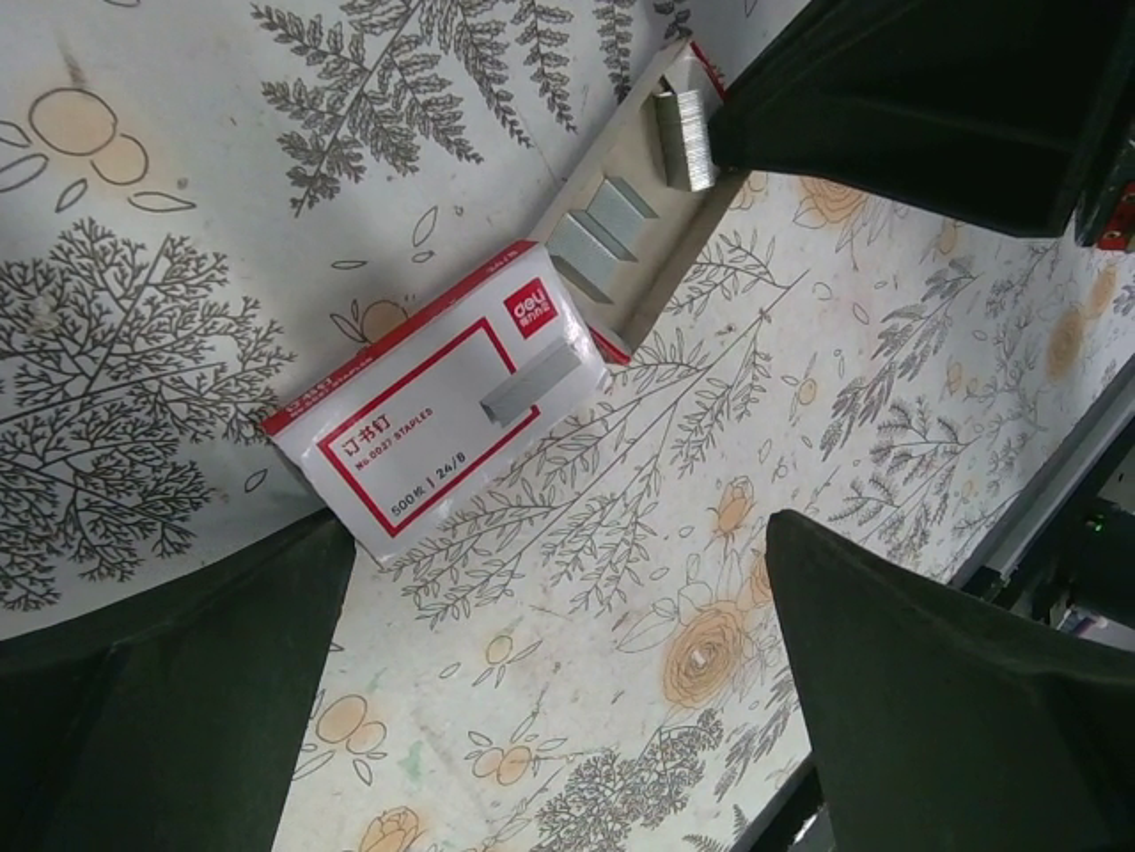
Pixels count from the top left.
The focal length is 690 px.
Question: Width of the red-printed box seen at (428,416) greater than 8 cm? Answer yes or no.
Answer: No.

